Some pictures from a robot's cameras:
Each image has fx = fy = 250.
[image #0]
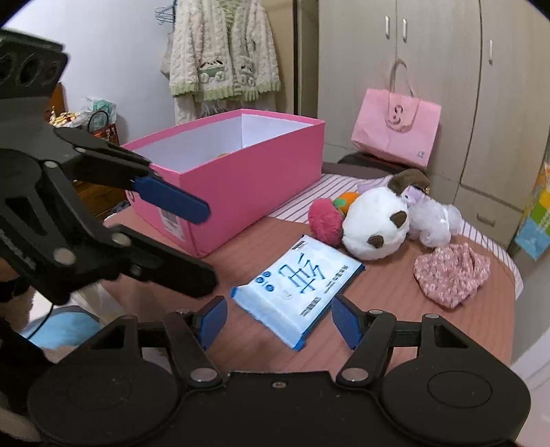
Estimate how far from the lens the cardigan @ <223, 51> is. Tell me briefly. About 35.7 inches from the camera.
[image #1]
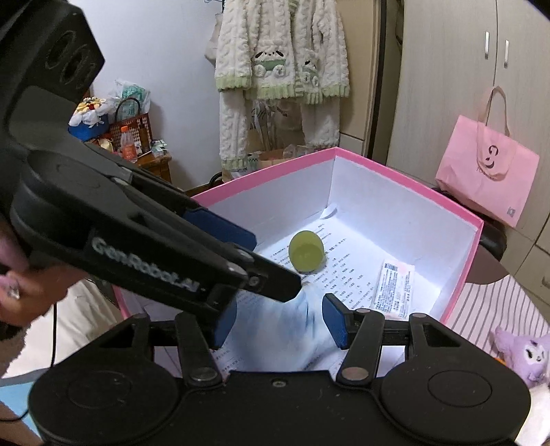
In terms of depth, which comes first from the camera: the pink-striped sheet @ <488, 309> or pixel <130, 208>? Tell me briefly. Going with pixel <130, 208>.
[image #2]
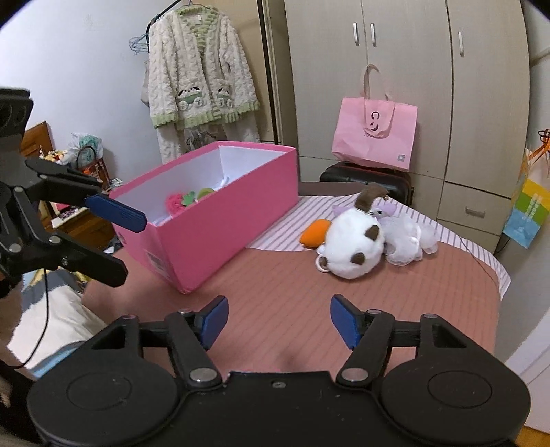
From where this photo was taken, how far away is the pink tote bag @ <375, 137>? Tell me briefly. Somewhere near 33.8 inches.
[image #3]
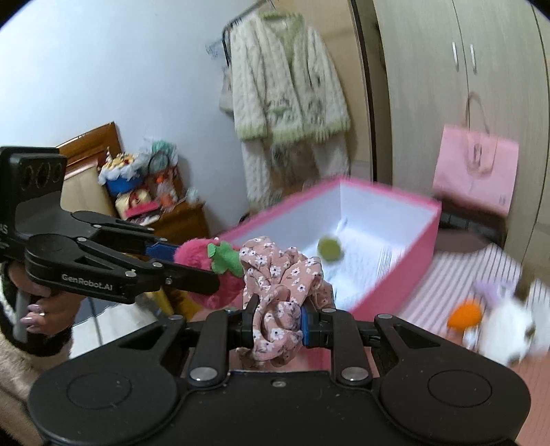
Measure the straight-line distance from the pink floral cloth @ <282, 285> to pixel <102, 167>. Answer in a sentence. I'd say 52.4 inches.
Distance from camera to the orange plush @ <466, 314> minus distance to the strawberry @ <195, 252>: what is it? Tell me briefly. By about 2.7 inches.
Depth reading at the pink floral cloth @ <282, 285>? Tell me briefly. Around 5.1 inches.
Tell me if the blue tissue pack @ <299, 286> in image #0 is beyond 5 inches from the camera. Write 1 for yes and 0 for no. 1
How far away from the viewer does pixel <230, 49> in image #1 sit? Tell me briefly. Around 26.6 inches.
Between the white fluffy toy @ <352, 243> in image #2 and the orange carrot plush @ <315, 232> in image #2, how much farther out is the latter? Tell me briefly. Approximately 3.2 inches.
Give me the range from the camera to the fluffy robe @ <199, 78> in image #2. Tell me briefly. 38.1 inches or so.
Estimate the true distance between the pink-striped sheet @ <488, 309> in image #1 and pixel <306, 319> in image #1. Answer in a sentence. I get 10.0 inches.
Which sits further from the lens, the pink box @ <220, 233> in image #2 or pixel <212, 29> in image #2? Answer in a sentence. Pixel <212, 29> in image #2 is the farther one.
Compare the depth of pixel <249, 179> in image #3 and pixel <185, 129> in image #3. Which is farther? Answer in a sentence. Pixel <185, 129> in image #3 lies farther out.
